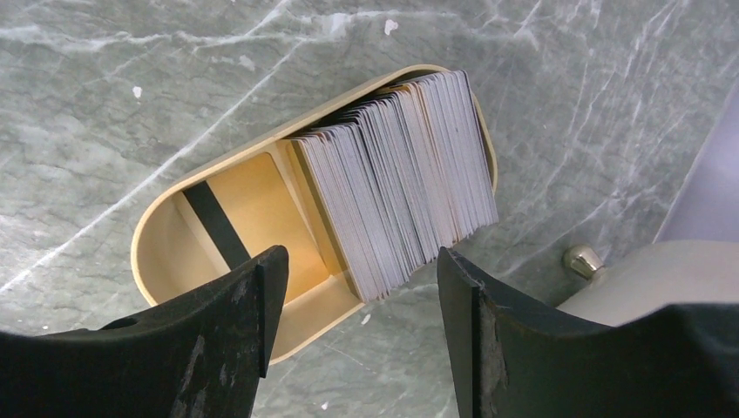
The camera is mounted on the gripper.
depth reading for the tan tray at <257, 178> (inches): 8
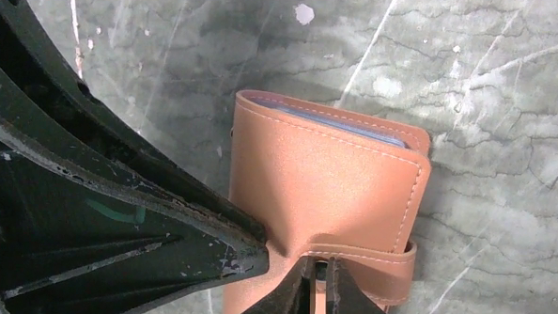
depth reading for the card holder at <330, 171> (inches): 6
